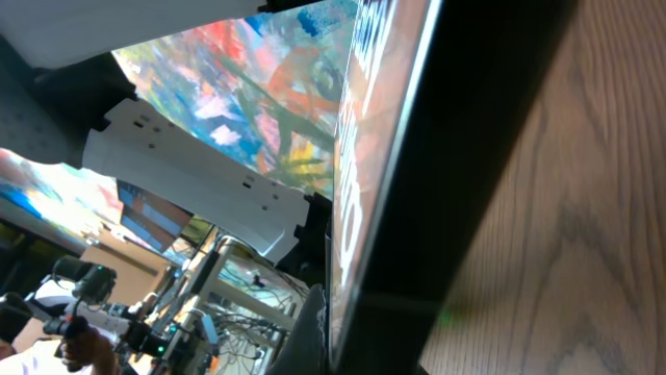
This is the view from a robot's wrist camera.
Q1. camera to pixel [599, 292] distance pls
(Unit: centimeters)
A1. about 24.6 cm

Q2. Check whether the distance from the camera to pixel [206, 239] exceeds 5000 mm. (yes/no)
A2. no

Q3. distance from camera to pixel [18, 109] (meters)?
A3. about 0.236 m

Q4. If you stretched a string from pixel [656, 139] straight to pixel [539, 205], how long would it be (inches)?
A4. about 4.0 in

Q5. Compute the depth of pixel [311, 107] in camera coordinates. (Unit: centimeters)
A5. about 104.1 cm

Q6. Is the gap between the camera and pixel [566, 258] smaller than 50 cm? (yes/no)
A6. yes

